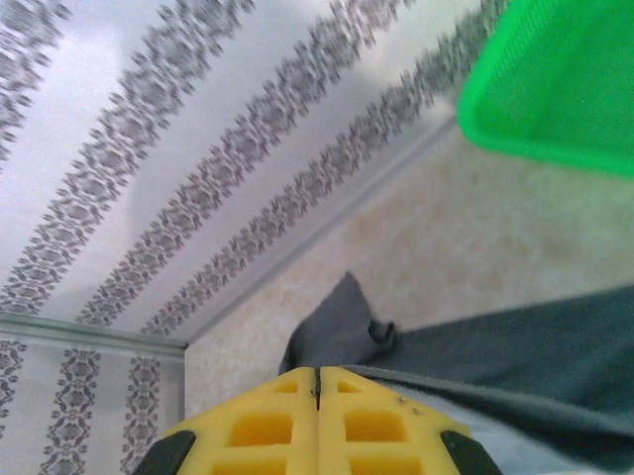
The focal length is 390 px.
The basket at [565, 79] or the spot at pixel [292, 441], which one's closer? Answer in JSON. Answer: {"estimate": "spot at pixel [292, 441]"}
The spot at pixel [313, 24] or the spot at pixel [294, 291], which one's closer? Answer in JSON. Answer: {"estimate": "spot at pixel [313, 24]"}
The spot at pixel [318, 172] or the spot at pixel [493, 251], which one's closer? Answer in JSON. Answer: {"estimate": "spot at pixel [493, 251]"}
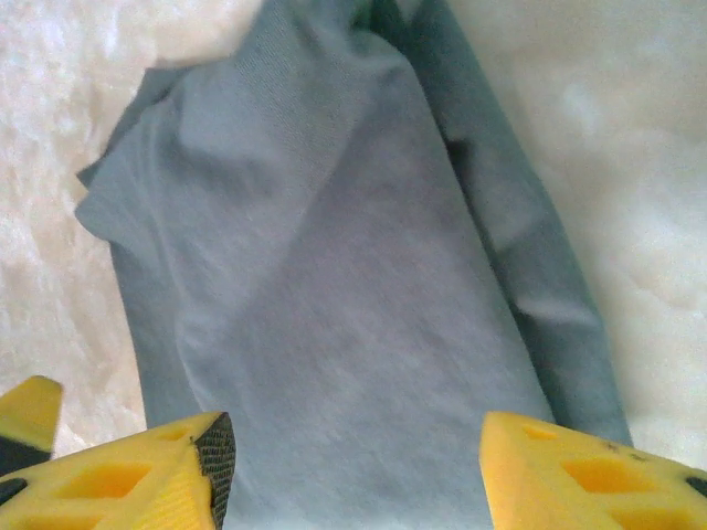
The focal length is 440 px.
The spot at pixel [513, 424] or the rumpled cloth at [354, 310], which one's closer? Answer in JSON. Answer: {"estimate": "spot at pixel [513, 424]"}
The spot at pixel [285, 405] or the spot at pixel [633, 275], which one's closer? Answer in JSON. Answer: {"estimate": "spot at pixel [633, 275]"}
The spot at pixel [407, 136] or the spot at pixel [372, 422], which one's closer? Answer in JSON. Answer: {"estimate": "spot at pixel [407, 136]"}
